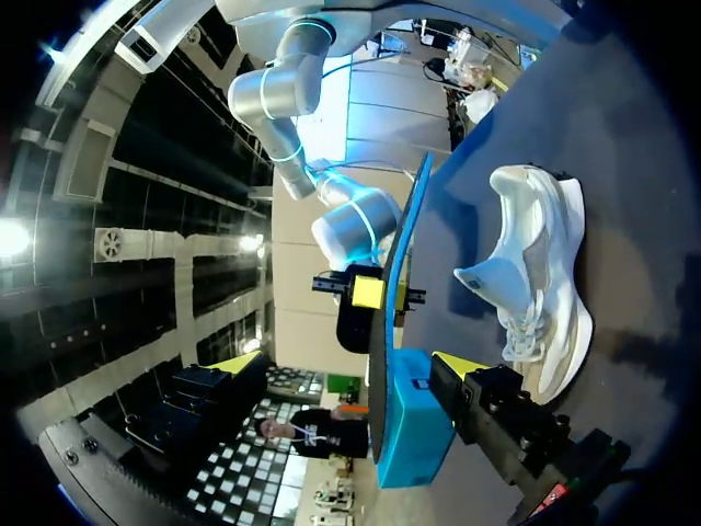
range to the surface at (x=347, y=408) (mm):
3283
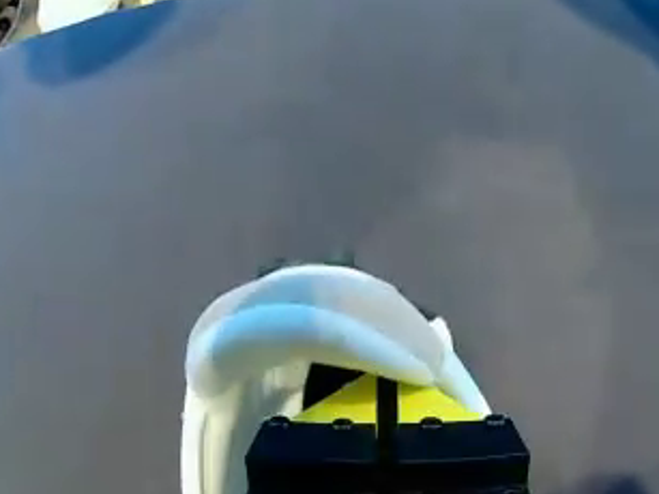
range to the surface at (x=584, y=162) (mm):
206
